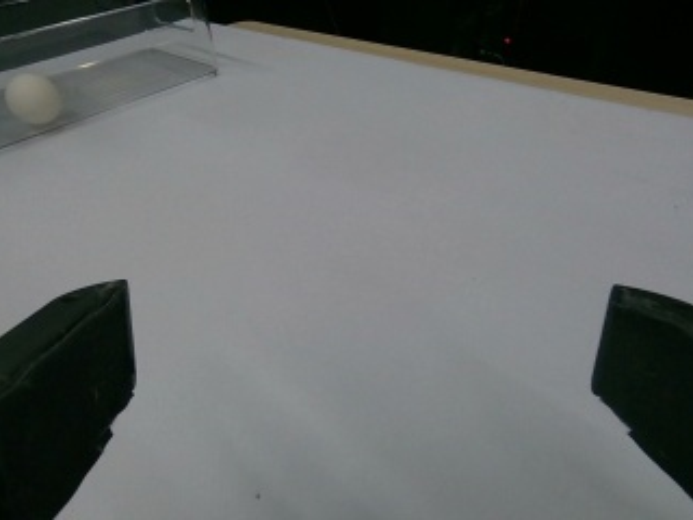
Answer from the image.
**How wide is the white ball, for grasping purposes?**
roughly 41 millimetres

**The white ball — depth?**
Somewhere near 371 millimetres.

